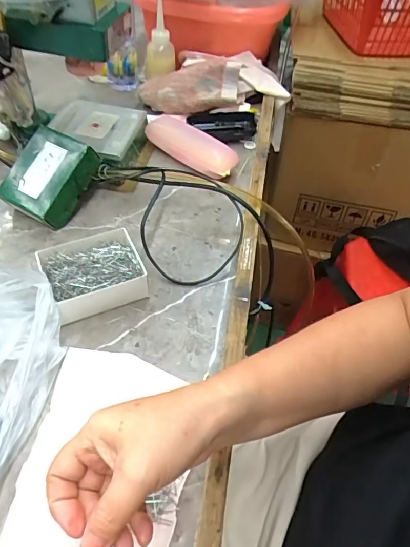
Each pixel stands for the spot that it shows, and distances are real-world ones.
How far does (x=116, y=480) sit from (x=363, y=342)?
0.679 ft

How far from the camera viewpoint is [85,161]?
503 millimetres

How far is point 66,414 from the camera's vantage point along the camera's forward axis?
1.218ft

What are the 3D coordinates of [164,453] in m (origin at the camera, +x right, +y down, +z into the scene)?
(-0.024, 0.105, 0.242)

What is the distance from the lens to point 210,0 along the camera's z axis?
0.653m

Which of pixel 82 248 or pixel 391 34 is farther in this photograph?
pixel 391 34

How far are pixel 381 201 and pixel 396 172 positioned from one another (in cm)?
7.3

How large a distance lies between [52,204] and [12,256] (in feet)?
0.254

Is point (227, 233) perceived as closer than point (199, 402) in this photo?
No

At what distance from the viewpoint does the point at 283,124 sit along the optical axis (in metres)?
0.740

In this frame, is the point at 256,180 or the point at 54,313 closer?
the point at 54,313

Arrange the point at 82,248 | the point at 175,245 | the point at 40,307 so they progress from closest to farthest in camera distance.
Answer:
the point at 40,307, the point at 82,248, the point at 175,245

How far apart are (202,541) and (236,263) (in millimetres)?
280

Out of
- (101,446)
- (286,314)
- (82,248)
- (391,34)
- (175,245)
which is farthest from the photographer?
(286,314)

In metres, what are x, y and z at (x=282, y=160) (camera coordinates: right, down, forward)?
(0.151, -0.220, 0.808)

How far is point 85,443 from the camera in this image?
0.257 meters

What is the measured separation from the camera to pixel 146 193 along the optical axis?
1.870 feet

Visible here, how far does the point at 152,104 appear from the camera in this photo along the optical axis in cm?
69.3

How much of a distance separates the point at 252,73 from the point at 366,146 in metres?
0.240

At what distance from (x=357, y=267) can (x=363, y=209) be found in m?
0.158

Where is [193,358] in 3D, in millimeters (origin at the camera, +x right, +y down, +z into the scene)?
(-12, 86, 415)

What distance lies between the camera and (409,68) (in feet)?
2.390

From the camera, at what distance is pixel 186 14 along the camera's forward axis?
66.9 cm
